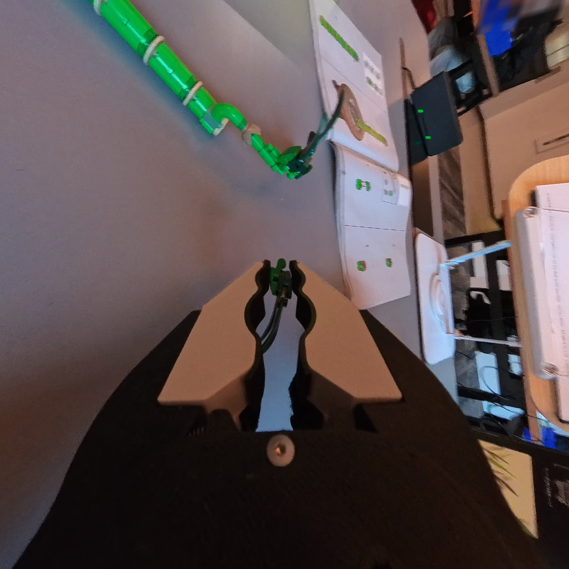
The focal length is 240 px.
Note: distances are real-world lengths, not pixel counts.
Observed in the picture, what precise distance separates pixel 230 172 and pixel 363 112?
253 millimetres

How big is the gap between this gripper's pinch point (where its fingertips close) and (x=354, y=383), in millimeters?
97

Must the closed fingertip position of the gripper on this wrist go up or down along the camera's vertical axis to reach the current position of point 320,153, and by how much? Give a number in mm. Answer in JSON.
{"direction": "up", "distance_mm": 126}

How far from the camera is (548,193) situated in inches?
11.85

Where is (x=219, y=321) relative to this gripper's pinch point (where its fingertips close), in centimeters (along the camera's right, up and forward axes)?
(-2.3, -2.7, -6.3)

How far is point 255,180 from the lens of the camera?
193 millimetres

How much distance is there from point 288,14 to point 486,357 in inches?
176.98

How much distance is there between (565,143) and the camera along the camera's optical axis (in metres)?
4.732

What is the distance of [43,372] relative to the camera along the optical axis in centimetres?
10.5

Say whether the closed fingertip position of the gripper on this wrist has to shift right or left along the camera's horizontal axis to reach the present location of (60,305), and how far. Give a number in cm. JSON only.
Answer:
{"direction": "left", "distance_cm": 10.2}

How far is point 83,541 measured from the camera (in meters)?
0.039

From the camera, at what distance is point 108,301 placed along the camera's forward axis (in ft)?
0.401

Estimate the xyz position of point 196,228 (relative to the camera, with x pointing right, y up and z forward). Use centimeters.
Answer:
(-5.8, 3.7, 15.7)

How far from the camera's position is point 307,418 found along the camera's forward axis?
0.193m

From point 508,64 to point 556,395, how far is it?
2.862 m

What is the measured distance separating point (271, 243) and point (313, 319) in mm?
118

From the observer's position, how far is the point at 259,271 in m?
0.121

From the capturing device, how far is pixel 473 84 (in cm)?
197.3

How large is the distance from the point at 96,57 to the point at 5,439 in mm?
188

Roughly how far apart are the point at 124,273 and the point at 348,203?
0.229 meters

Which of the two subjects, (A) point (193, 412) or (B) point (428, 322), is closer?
(A) point (193, 412)

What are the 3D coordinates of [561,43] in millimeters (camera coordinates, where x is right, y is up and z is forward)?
(4840, 4209, 4168)

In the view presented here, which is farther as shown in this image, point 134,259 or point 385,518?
point 134,259

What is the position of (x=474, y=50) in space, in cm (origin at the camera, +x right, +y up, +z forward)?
(128.0, 157.9, 161.3)

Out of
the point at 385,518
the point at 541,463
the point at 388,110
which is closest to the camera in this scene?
the point at 385,518

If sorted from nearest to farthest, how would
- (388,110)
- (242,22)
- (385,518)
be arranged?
(385,518) → (242,22) → (388,110)

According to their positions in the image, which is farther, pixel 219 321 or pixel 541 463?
pixel 541 463
